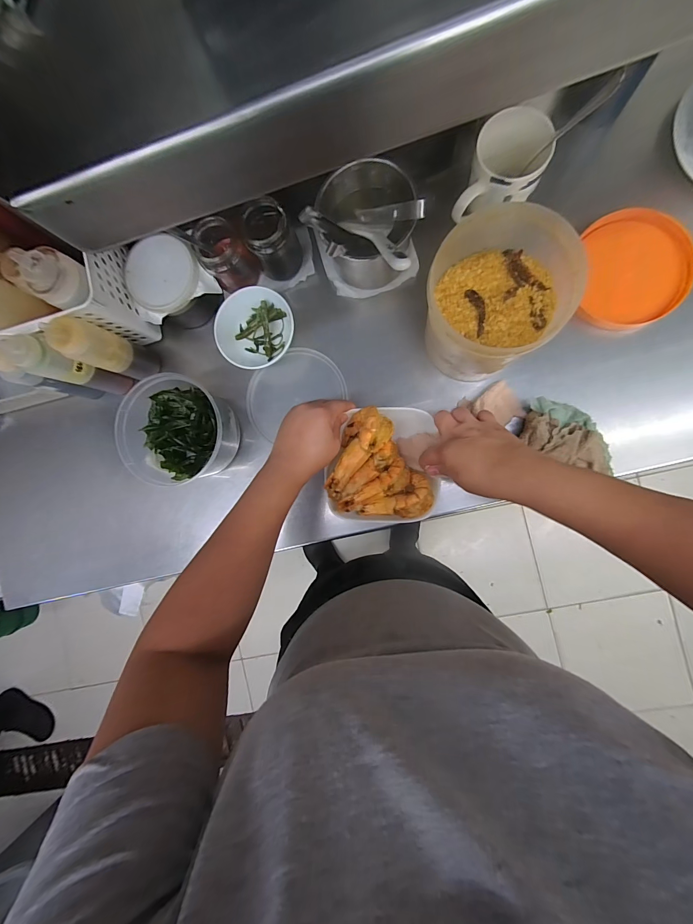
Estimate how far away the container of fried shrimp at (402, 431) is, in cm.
44.4
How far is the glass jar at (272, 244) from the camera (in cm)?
46.2
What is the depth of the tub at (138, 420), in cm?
48.7
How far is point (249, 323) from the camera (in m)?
0.465
